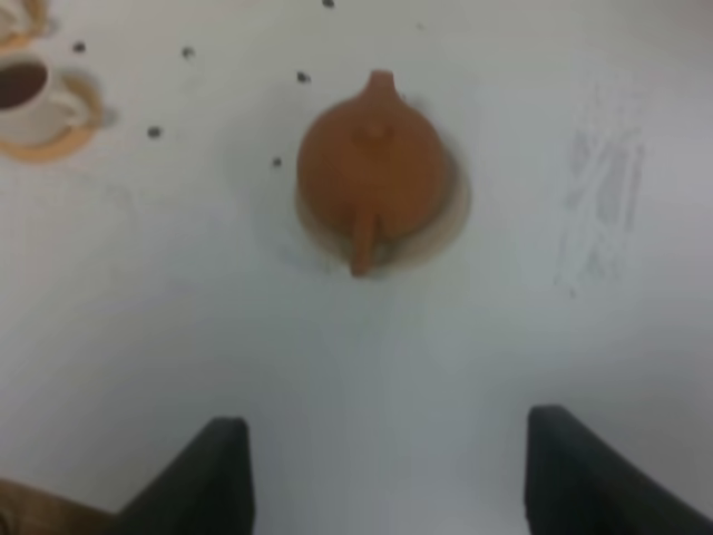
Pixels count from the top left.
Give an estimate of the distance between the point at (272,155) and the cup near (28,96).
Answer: ~15.3 centimetres
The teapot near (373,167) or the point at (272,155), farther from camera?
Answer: the point at (272,155)
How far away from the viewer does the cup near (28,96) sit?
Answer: ~42.0 centimetres
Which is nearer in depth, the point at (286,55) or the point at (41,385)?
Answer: the point at (41,385)
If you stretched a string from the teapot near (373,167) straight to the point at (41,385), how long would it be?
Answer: ~22.4 centimetres
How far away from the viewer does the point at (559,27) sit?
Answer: ~48.4 centimetres
